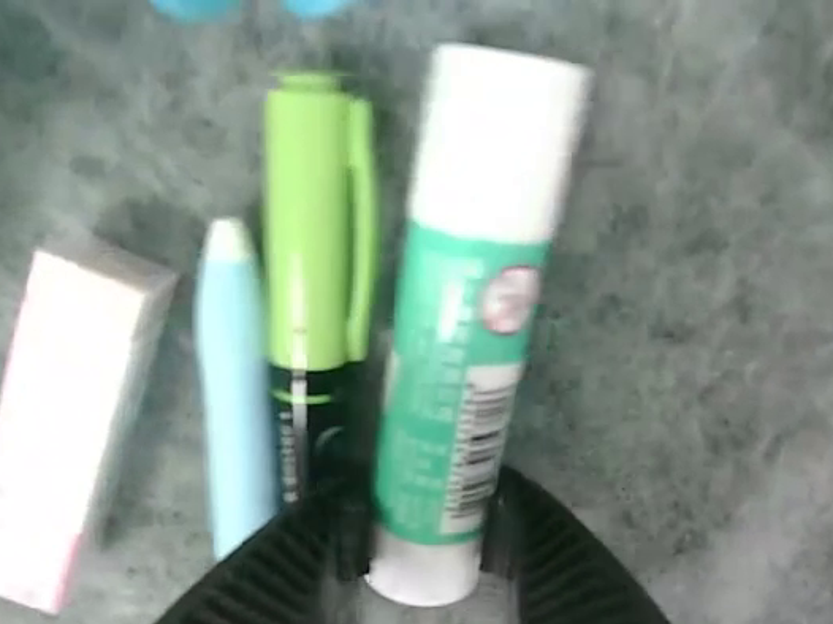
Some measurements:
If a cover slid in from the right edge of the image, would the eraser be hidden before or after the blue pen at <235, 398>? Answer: After
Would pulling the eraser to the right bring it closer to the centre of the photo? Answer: Yes
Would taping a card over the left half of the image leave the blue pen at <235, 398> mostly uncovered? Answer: No
